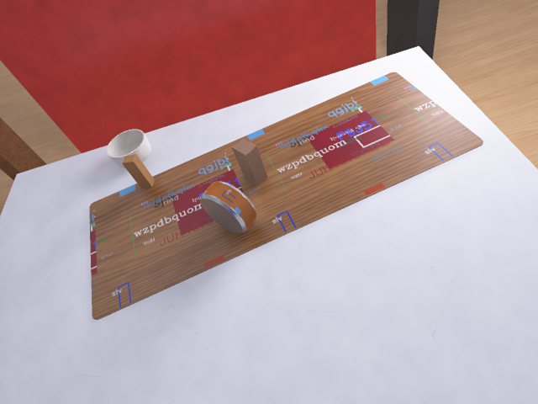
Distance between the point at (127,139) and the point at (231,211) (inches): 15.4
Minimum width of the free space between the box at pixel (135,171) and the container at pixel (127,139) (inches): 2.1
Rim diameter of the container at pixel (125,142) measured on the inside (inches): 3.0
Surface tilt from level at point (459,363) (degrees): 0
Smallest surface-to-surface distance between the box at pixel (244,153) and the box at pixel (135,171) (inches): 7.1
